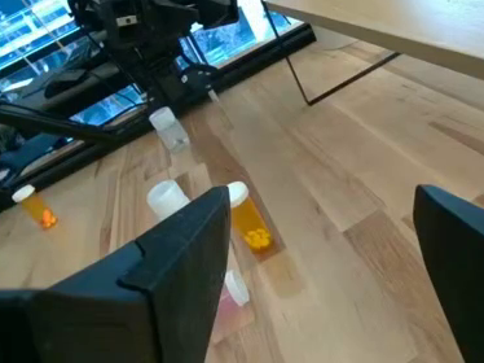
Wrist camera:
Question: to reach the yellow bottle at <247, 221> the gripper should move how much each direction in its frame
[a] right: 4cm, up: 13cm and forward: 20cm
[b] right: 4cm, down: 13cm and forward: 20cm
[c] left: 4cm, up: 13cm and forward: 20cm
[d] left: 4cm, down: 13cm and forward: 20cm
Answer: d

